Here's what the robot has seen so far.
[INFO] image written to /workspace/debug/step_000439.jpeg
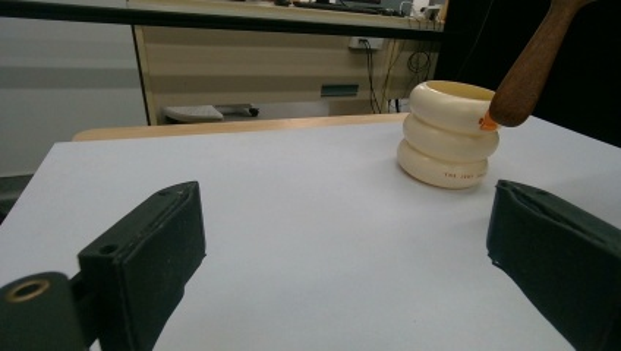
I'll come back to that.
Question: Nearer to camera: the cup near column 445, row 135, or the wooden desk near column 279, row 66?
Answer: The cup

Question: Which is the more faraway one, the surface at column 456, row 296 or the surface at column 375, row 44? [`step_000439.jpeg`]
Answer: The surface at column 375, row 44

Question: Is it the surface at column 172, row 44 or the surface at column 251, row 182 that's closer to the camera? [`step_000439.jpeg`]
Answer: The surface at column 251, row 182

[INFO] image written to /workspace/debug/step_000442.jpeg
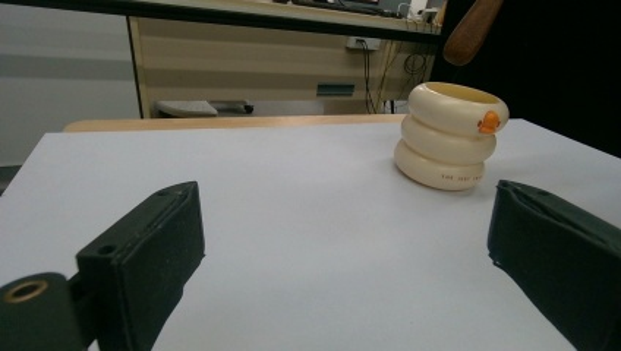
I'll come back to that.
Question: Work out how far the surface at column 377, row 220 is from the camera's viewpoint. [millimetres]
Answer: ~287 mm

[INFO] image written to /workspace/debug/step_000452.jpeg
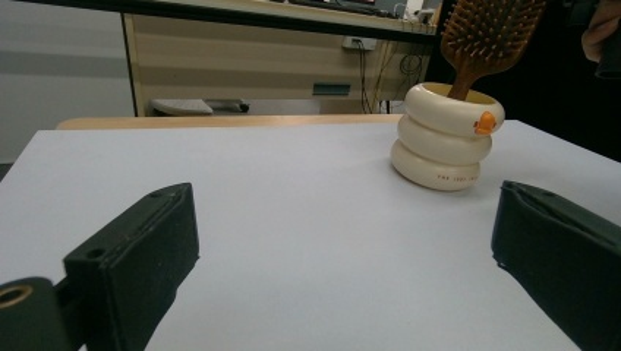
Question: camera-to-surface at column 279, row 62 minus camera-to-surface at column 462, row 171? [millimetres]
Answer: ~1120 mm

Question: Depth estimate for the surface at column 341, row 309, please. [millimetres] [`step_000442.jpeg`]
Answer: ~199 mm

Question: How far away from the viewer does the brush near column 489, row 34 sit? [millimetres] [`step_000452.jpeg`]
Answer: ~317 mm

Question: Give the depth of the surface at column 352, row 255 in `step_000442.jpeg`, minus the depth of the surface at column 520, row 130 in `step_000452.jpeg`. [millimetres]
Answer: -356 mm

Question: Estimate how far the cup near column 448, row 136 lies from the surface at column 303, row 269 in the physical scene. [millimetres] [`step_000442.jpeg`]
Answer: ~202 mm

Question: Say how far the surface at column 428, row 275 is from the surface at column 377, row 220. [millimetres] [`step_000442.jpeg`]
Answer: ~69 mm

